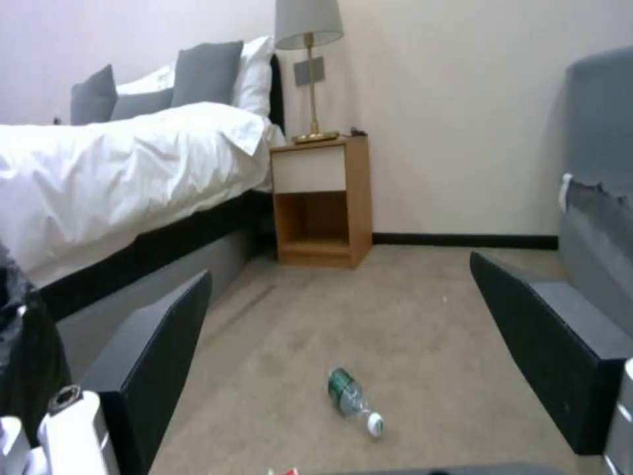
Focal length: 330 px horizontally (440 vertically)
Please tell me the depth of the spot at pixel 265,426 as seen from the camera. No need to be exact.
The camera is 72 centimetres from the spot at pixel 265,426.
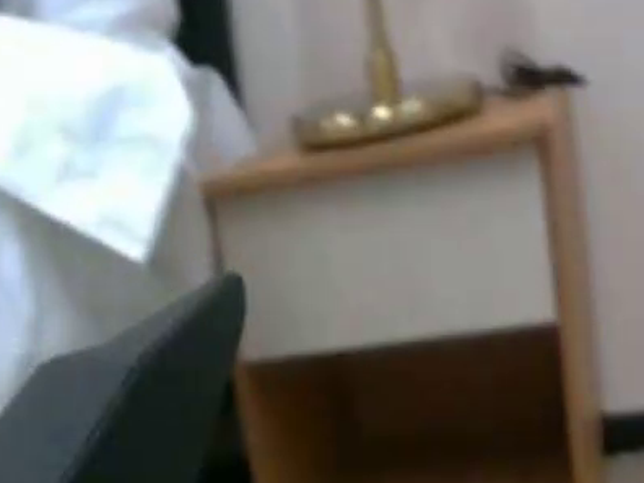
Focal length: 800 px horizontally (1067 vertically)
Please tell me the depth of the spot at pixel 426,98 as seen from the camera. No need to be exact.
The camera is 89 centimetres from the spot at pixel 426,98.
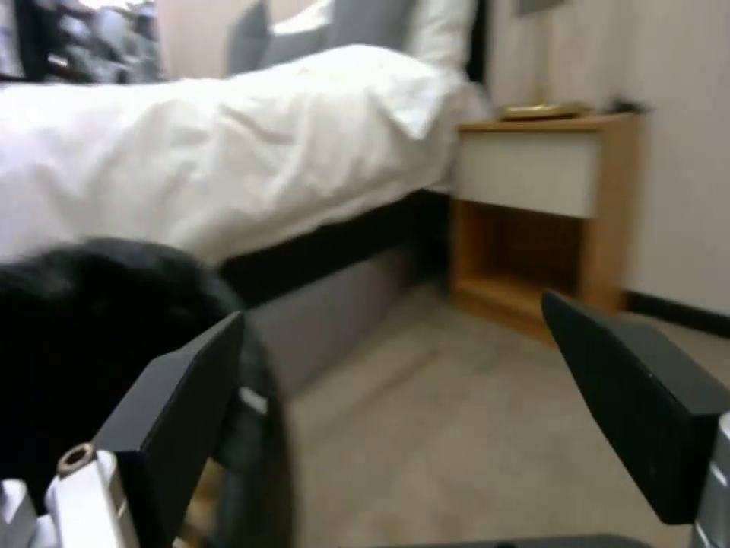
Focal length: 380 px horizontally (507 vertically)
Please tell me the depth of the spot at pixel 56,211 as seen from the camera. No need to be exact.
The camera is 53 centimetres from the spot at pixel 56,211.
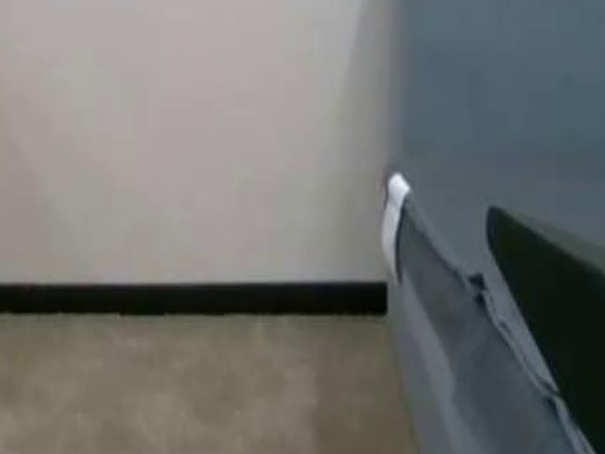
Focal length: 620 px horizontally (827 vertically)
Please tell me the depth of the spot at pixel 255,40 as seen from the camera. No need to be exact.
The camera is 108 centimetres from the spot at pixel 255,40.
